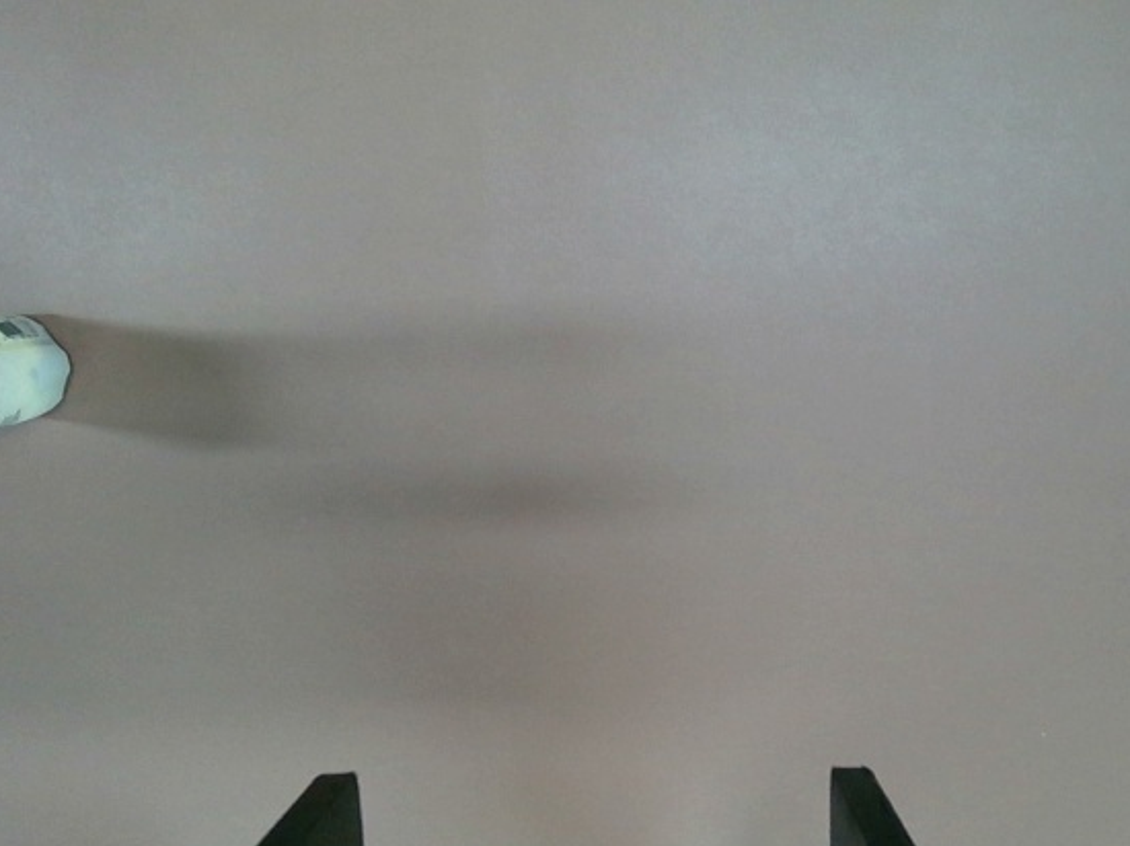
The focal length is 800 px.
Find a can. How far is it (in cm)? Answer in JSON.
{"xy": [17, 374], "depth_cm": 51.0}
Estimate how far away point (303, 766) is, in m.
0.660
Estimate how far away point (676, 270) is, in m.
0.537
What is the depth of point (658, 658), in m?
0.625
